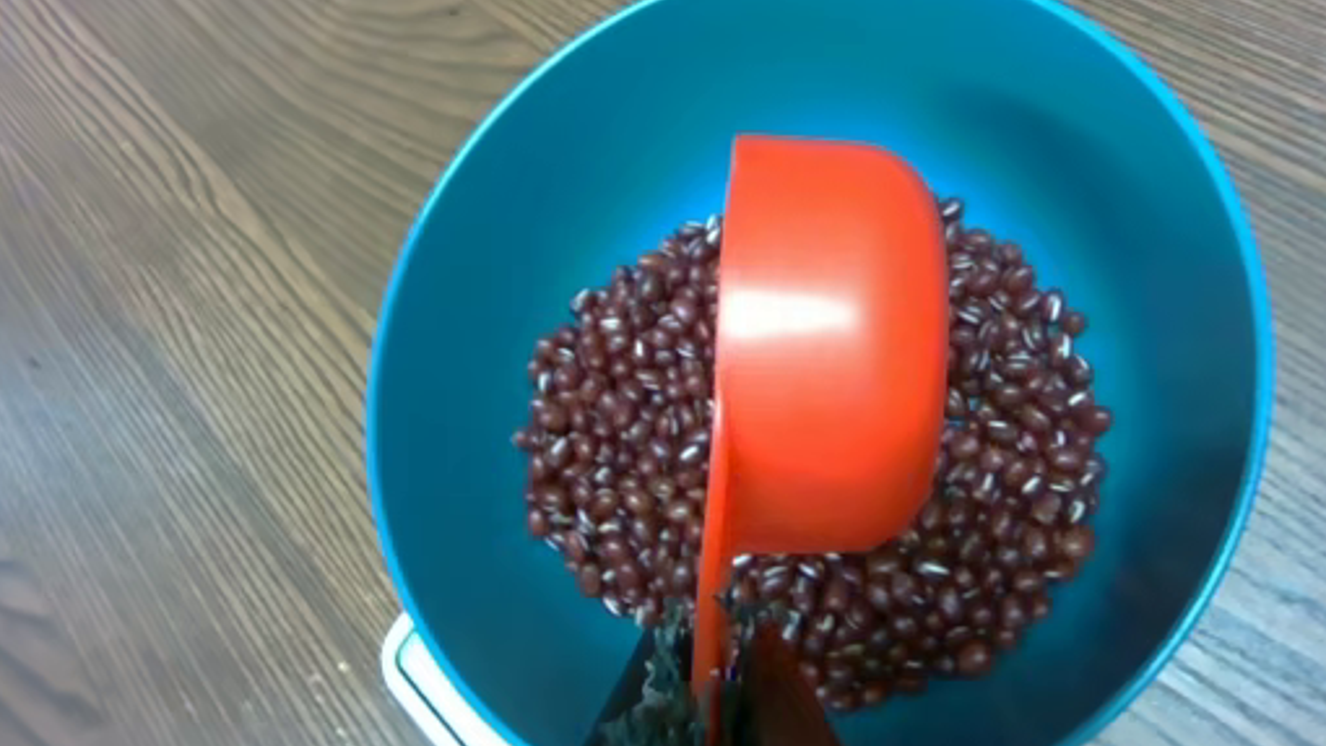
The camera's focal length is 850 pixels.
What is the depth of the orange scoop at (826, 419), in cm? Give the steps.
True size ≈ 2.9 cm
Endpoints: (717, 412), (940, 427)
Apparent size = √((940 - 717)² + (427 - 412)²) = 224 px
Distance from the camera = focal length × true size / apparent size = 850 × 2.9 / 224 = 11.0 cm
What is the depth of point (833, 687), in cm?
17.5
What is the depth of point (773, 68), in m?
0.199
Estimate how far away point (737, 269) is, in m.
0.102
